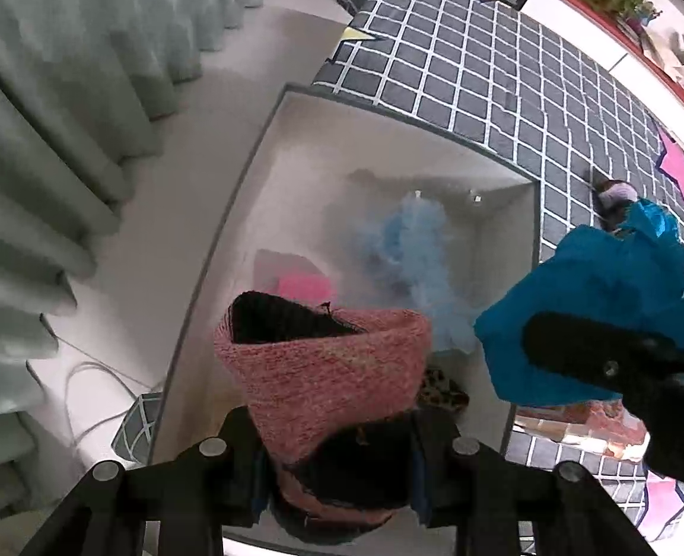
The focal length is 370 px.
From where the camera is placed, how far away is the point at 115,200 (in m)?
0.80

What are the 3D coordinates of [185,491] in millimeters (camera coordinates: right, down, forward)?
(-32, 43, 60)

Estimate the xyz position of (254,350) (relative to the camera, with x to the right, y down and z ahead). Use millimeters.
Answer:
(-20, 16, 79)

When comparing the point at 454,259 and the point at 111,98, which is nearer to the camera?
the point at 454,259

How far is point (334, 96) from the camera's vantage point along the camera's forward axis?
0.23 metres

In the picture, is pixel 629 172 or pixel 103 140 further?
pixel 103 140

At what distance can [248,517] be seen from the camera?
0.205 feet

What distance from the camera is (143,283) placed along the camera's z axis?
79.8 cm

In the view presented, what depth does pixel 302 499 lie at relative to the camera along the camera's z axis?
76 mm

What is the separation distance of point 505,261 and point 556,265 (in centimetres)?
17.2

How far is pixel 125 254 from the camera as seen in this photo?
0.80m

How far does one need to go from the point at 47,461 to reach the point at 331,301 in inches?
38.74

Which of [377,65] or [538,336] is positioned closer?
[538,336]

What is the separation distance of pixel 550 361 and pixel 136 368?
88.0cm

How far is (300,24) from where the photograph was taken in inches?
41.49

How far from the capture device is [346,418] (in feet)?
0.26

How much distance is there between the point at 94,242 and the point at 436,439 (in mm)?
985

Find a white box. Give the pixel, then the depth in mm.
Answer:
(252,167), 218 mm
